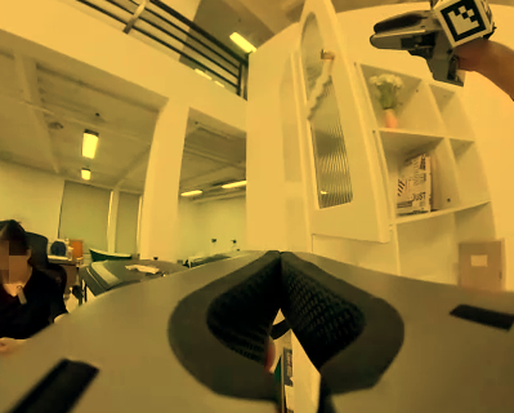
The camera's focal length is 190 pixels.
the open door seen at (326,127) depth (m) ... 0.4
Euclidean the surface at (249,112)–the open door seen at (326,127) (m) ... 2.1
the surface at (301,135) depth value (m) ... 0.5
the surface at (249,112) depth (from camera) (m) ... 2.2
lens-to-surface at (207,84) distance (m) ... 1.8
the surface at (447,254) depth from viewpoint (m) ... 0.8
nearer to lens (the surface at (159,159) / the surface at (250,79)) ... surface at (159,159)
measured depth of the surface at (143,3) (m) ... 1.3
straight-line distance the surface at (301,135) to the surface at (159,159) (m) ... 1.4
